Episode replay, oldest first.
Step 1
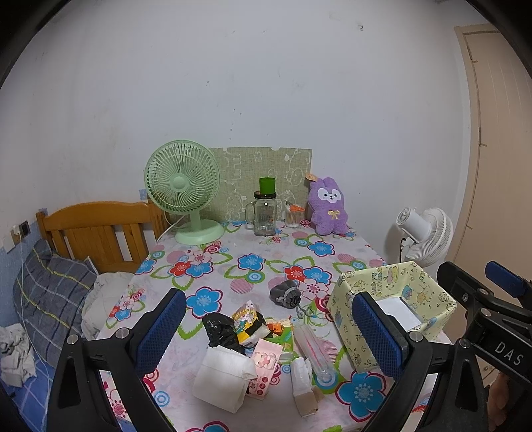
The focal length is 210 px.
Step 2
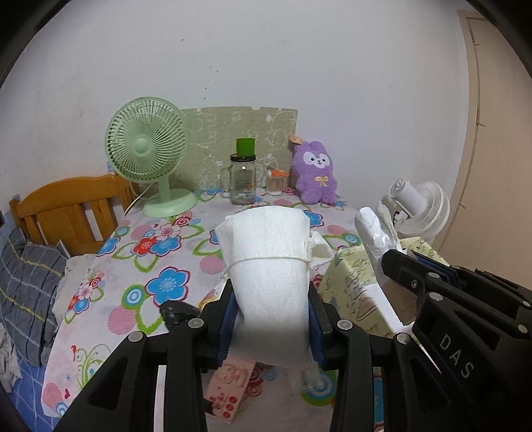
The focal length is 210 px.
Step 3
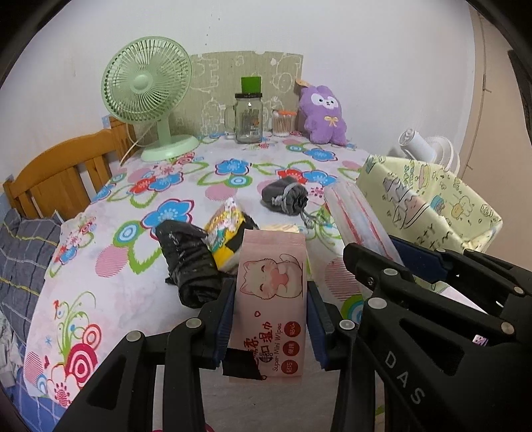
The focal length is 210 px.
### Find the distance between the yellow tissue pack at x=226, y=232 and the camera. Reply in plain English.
About 7.8 in.

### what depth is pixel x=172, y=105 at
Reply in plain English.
Maybe 14.2 in.

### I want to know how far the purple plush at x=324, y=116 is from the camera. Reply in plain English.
About 19.9 in.

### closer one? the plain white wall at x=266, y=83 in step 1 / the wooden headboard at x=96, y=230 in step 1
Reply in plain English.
Looks like the plain white wall.

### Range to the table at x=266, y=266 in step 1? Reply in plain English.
I'd say 20.6 in.

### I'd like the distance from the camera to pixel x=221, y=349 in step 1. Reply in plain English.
It's roughly 9.9 in from the lens.

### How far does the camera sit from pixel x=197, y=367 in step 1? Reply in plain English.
Approximately 10.2 in.

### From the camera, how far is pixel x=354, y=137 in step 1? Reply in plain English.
Roughly 27.5 in.

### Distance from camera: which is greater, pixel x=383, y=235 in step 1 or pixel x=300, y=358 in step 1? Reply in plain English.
I think pixel x=383, y=235 in step 1.

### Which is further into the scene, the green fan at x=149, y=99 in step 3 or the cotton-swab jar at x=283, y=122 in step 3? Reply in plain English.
Looks like the cotton-swab jar.

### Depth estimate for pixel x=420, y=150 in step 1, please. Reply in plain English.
That's 28.7 in.

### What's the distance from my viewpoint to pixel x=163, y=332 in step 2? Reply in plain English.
9.5 in, roughly.

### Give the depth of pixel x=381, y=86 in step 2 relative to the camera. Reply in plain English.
It's 21.7 in away.

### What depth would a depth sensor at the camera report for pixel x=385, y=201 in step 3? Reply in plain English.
I'd say 7.3 in.

